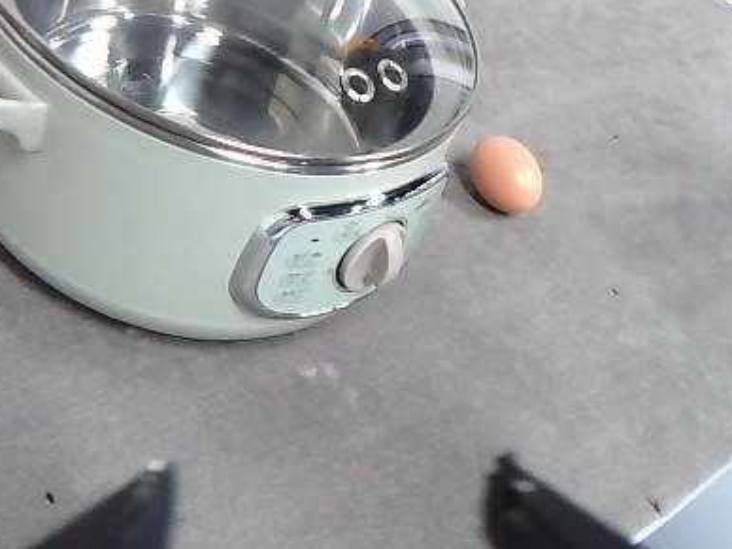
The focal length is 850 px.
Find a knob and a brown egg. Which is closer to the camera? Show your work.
Knob: at (370, 263), depth ≈ 39.5 cm
Brown egg: at (504, 172), depth ≈ 57.2 cm
Depths: 39.5 < 57.2
Closer to the camera: knob
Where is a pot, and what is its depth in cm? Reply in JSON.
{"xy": [195, 163], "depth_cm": 32.8}
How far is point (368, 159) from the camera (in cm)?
35.2
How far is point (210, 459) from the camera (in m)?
0.40
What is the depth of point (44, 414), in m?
0.39
